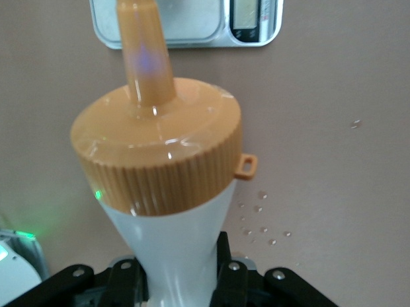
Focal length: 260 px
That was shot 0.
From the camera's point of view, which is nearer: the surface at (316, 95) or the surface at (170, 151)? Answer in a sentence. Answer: Between the surface at (316, 95) and the surface at (170, 151), the lens is nearest to the surface at (170, 151).
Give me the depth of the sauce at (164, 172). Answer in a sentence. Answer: Along the camera's viewing axis, the sauce at (164, 172) is 64 mm out.
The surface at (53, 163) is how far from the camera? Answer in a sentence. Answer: The z-distance from the camera to the surface at (53, 163) is 420 mm.
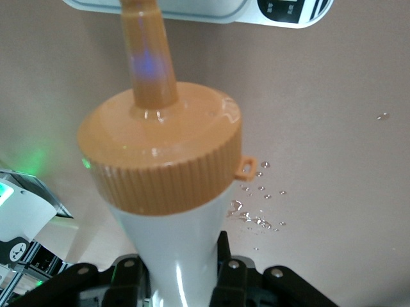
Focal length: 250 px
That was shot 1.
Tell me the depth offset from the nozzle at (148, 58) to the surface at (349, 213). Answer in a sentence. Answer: The depth gap between the nozzle at (148, 58) and the farther surface at (349, 213) is 318 mm.
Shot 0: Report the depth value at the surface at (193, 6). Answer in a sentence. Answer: In camera coordinates, the surface at (193, 6) has a depth of 253 mm.
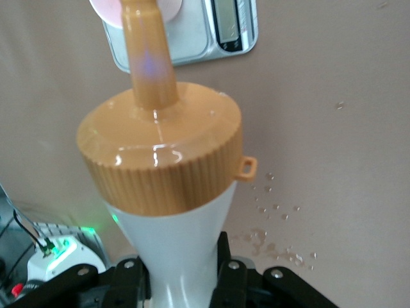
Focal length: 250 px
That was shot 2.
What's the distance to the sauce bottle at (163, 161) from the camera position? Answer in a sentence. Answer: Measured from the camera, the sauce bottle at (163, 161) is 66 mm away.
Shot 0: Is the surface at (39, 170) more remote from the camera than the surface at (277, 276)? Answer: yes
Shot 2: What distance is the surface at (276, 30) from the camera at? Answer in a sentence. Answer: The distance from the camera to the surface at (276, 30) is 307 mm.
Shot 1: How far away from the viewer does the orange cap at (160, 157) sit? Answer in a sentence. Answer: The orange cap at (160, 157) sits 67 mm from the camera.
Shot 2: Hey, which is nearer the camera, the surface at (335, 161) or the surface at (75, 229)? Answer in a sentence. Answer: Of the surface at (335, 161) and the surface at (75, 229), the lower depth value goes to the surface at (335, 161).
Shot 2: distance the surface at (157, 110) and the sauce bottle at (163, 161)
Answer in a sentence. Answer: The segment joining the surface at (157, 110) and the sauce bottle at (163, 161) has a length of 20 mm.
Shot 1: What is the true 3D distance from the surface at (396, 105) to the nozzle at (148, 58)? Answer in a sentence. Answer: Going straight from the surface at (396, 105) to the nozzle at (148, 58) covers 263 mm.
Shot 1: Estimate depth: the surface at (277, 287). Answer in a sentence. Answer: The range from the camera to the surface at (277, 287) is 100 mm.
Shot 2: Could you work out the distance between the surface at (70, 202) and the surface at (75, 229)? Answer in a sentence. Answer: The distance separating the surface at (70, 202) and the surface at (75, 229) is roughly 87 mm.
